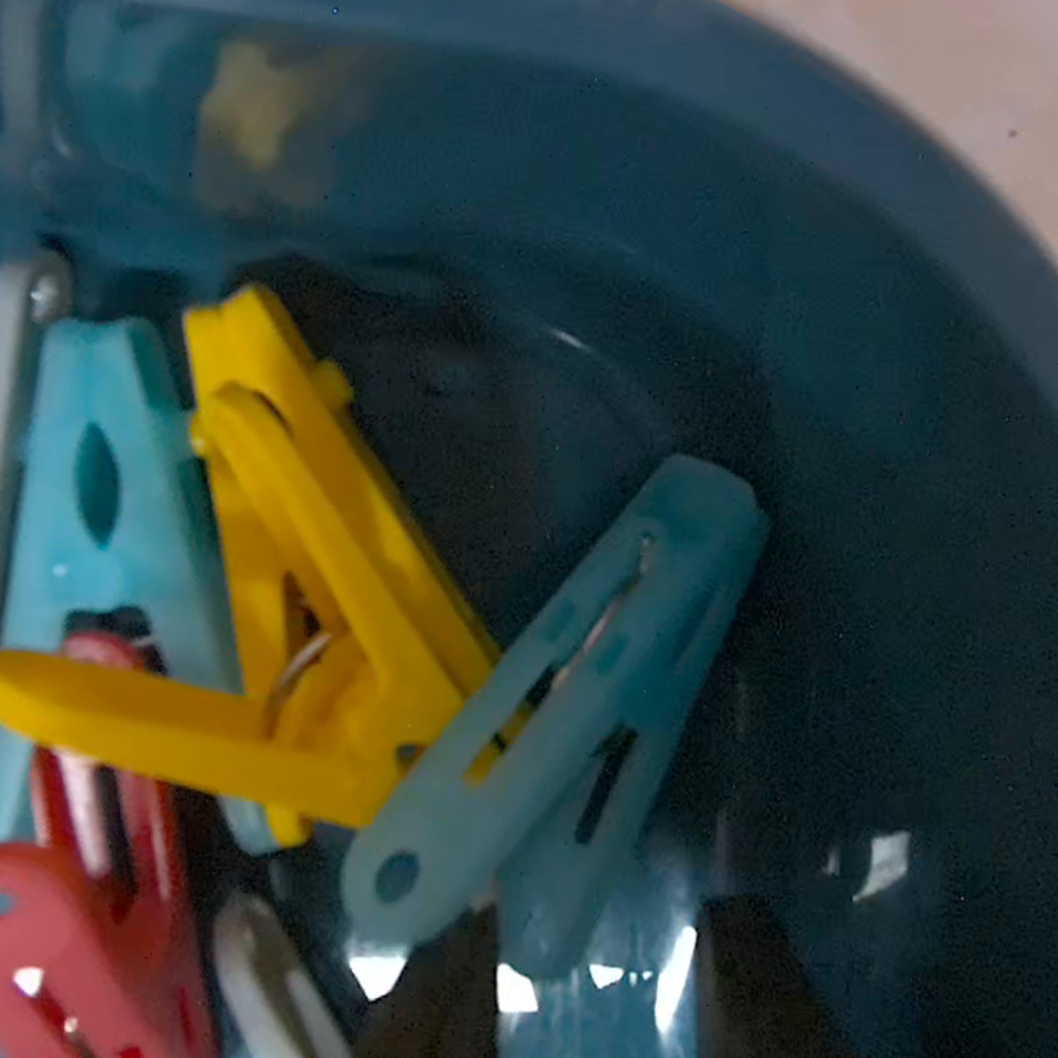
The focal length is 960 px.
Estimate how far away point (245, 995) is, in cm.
10.9
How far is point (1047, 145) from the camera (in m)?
0.127
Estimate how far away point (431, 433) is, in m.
0.113
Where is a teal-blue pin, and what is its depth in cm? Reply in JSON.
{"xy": [559, 720], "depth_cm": 9.7}
